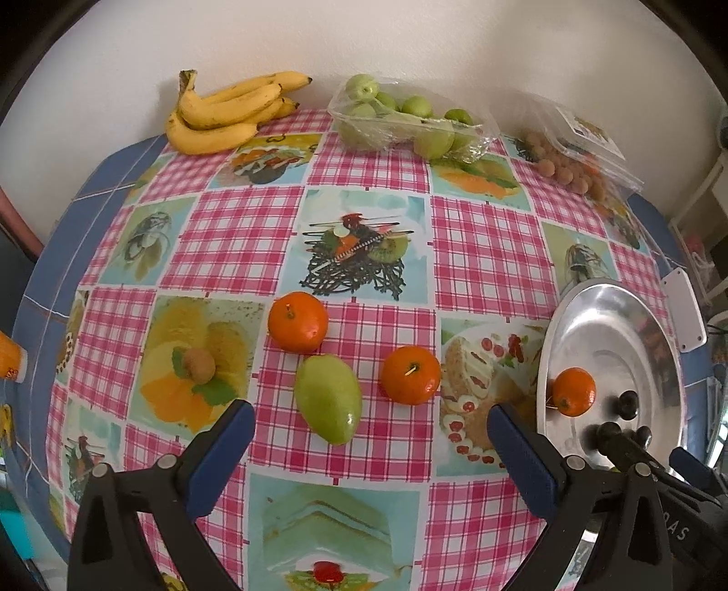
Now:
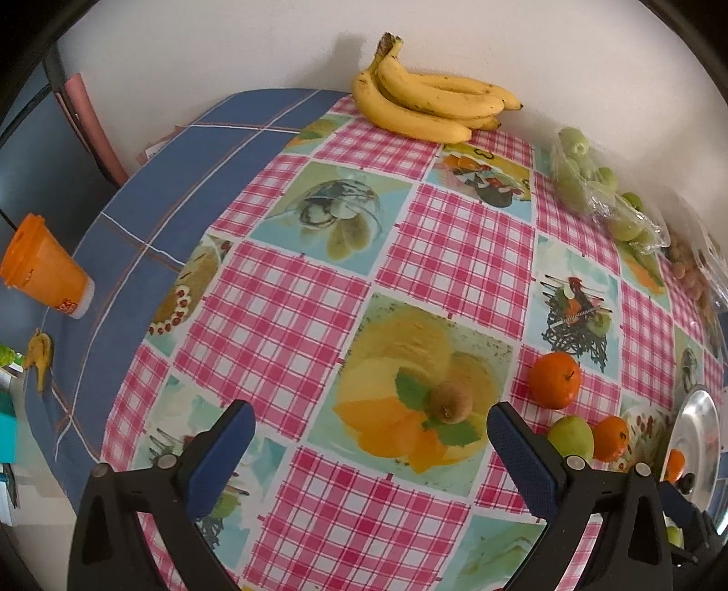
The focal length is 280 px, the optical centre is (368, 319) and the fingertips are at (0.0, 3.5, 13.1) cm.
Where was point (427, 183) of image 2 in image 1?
[208, 190]
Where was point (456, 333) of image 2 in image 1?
[211, 307]
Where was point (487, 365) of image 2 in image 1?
[239, 327]
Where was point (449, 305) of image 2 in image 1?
[207, 286]
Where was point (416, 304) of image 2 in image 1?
[183, 294]
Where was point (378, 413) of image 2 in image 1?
[163, 387]
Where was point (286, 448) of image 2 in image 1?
[121, 427]
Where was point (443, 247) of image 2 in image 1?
[210, 239]
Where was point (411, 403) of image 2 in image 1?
[182, 374]
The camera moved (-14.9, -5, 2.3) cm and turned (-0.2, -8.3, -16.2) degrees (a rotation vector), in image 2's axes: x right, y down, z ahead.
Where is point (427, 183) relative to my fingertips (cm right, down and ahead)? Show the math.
Same point in image 1: (208, 190)
Lens distortion: too large to triangulate
Depth by eye ≈ 24.4 cm
Right of the camera ≈ 5.7 cm
Down from the camera ≈ -13.2 cm
Offset = (right, down, depth) − fingertips = (5.7, -13.2, 24.4) − (0.0, 3.5, 13.1) = (5.7, -16.7, 11.3) cm
Between the fingers? no
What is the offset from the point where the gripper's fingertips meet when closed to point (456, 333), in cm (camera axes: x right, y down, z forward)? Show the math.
Same point in image 1: (211, 307)
Lens distortion: too large to triangulate
Depth by eye ≈ 18.9 cm
Right of the camera ≈ 6.1 cm
Down from the camera ≈ 1.0 cm
Offset = (right, down, depth) − fingertips = (6.1, 1.0, 18.9) − (0.0, 3.5, 13.1) = (6.1, -2.5, 5.8) cm
Between the fingers? no
